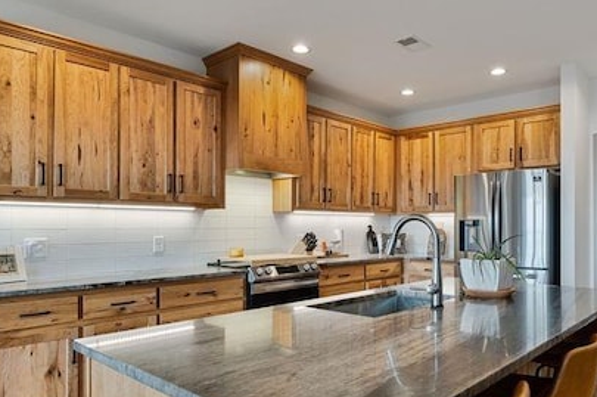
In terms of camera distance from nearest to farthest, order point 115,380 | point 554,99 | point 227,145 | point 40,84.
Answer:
point 115,380 → point 40,84 → point 227,145 → point 554,99

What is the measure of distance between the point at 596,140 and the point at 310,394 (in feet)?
15.2

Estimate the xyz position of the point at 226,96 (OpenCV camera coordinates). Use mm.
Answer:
(-557, -801, 3934)

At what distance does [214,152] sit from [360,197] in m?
1.92

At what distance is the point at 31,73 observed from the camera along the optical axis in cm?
306

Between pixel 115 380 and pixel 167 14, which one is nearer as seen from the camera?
pixel 115 380

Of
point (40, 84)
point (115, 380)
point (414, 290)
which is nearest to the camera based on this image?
point (115, 380)

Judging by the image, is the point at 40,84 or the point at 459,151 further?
the point at 459,151

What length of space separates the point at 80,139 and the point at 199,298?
1.27m

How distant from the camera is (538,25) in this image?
3.30 metres

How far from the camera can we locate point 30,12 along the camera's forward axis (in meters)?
3.33

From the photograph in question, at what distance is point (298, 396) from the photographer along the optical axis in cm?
92

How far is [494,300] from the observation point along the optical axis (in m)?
2.05

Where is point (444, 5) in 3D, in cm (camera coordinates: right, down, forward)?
(96, -125, 308)

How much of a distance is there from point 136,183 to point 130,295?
81 centimetres

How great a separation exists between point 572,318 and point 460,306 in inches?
17.3

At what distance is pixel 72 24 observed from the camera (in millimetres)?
3491

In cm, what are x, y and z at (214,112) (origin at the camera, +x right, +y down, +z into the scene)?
(-64, -66, 388)

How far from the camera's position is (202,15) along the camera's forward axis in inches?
133

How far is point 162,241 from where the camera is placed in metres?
3.79

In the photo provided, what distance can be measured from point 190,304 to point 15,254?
1046 millimetres

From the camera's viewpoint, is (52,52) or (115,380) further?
(52,52)

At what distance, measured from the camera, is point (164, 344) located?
1.36 metres
